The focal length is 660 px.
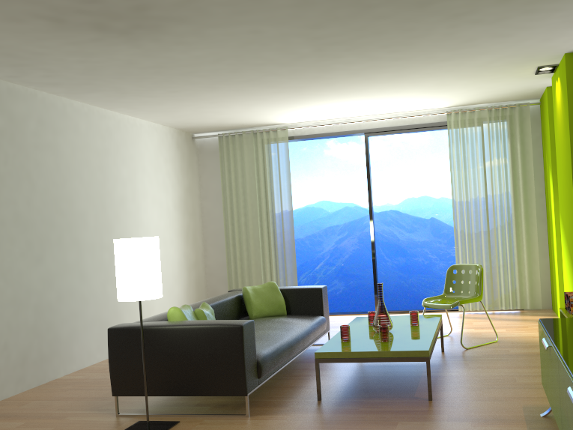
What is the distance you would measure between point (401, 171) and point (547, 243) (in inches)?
268

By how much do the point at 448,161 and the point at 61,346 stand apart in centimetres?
1036

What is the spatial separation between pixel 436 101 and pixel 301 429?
16.4 feet

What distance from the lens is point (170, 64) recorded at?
18.1ft

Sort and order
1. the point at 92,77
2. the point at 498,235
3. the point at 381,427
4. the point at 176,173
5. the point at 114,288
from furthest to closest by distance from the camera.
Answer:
1. the point at 176,173
2. the point at 498,235
3. the point at 114,288
4. the point at 92,77
5. the point at 381,427

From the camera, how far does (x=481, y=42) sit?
532 cm

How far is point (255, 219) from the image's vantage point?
9.15 metres

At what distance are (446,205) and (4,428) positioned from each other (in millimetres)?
11508

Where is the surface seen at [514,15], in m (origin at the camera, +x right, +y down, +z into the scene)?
(1.60, -1.40, 4.64)

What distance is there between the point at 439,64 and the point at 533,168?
2.95 meters

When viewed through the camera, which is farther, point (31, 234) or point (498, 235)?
point (498, 235)

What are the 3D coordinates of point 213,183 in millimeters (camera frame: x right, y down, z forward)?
(-1024, -438, 9466)

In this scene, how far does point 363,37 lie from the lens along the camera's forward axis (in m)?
5.02

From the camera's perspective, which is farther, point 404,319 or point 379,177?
point 379,177

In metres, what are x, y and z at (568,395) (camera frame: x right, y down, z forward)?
(1.18, 0.75, 2.70)

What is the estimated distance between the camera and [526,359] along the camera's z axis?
552 cm

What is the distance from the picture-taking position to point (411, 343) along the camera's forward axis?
188 inches

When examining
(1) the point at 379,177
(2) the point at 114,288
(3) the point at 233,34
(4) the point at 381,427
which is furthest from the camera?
(1) the point at 379,177

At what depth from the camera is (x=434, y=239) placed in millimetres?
14672

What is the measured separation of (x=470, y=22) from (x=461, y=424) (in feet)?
9.15

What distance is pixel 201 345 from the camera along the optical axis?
4.48 metres

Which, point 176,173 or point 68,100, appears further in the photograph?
point 176,173

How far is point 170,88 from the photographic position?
6.39 m
